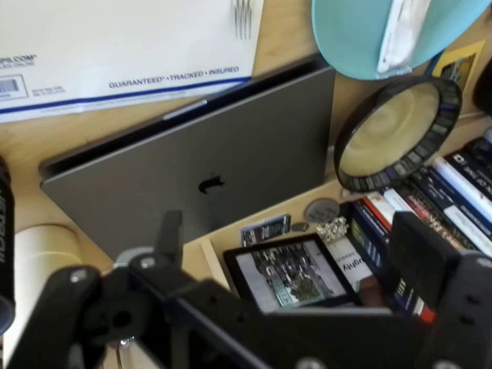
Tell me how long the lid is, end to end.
36.8 centimetres
